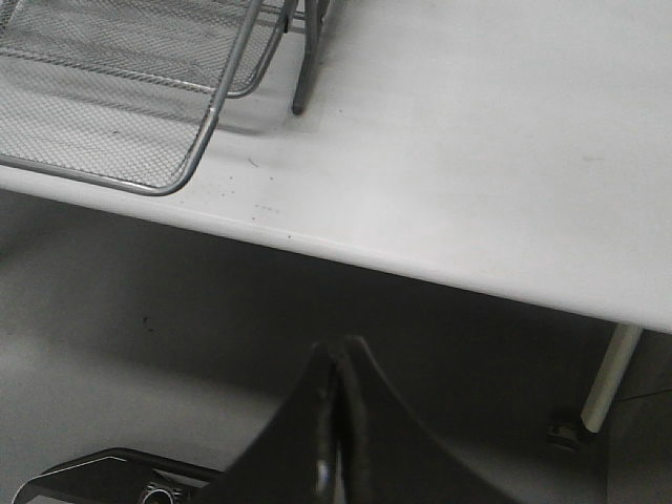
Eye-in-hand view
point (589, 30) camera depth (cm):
47.4
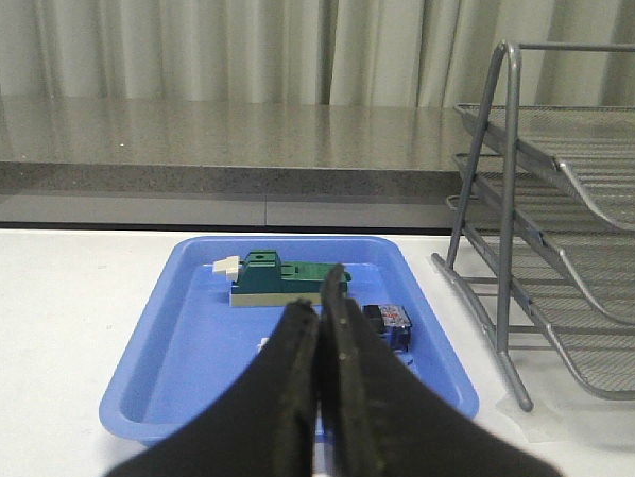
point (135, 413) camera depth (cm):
37.1
